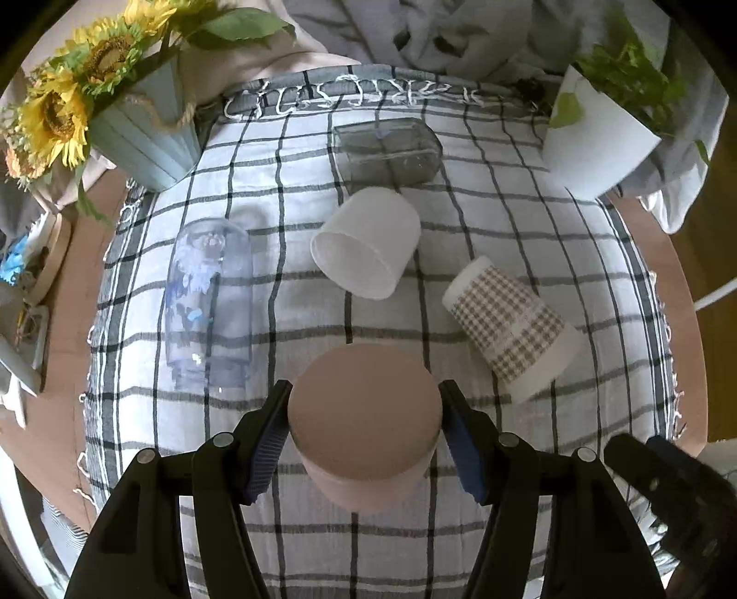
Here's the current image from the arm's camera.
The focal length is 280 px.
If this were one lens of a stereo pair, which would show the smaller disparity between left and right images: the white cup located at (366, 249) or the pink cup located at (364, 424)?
The white cup.
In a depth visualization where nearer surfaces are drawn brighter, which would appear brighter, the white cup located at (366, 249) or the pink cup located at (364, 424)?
The pink cup.
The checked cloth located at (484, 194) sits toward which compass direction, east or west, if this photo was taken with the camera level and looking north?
East.
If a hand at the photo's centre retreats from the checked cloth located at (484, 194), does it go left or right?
Left.
